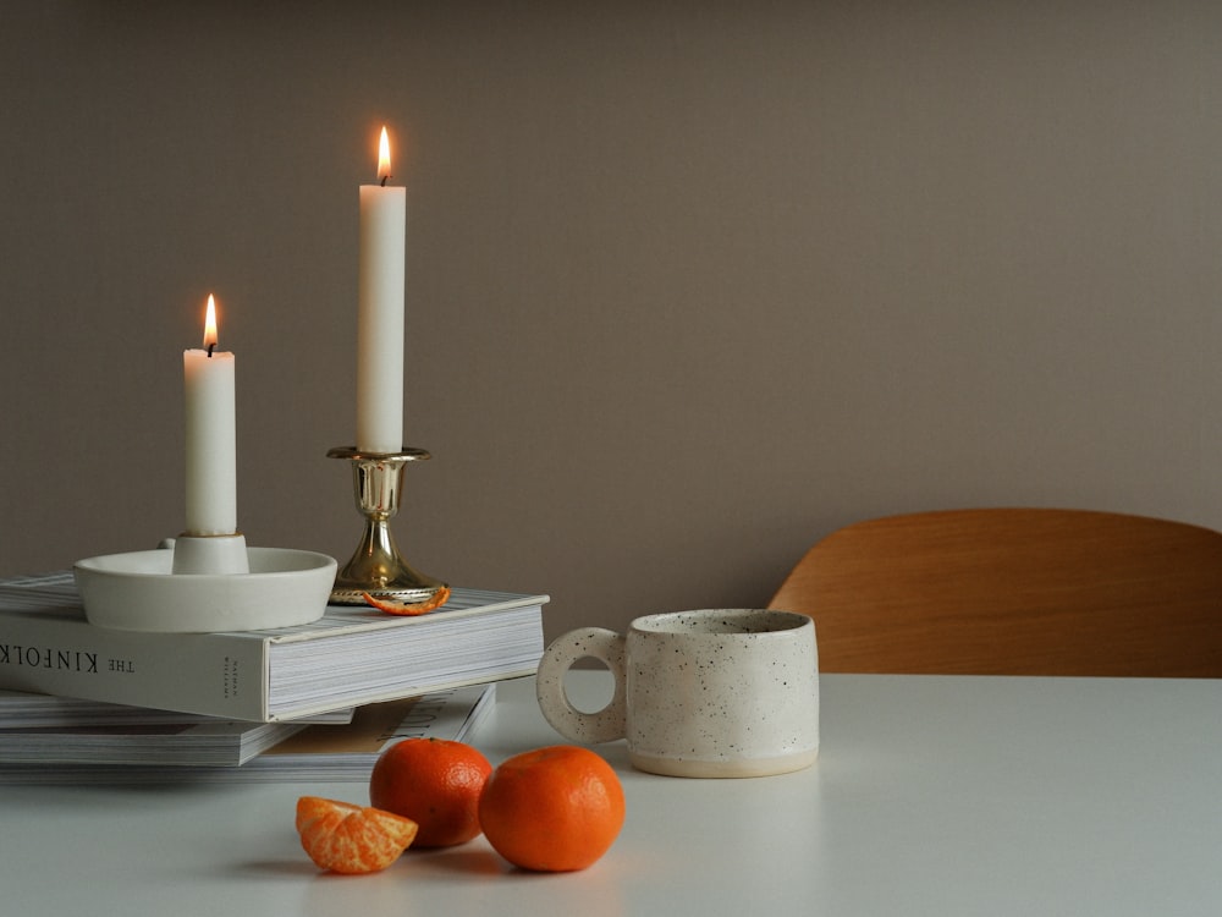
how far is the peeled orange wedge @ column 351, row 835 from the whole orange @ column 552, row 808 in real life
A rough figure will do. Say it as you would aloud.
eight centimetres
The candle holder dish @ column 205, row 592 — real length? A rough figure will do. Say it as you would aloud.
eleven centimetres
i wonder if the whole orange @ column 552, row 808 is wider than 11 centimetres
no
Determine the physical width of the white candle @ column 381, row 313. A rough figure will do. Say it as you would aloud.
two centimetres
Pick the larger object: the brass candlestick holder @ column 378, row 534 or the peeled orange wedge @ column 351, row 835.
the brass candlestick holder
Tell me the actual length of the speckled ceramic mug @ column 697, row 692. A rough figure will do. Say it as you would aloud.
thirteen centimetres
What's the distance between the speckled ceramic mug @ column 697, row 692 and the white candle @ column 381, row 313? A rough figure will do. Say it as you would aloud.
twenty-seven centimetres
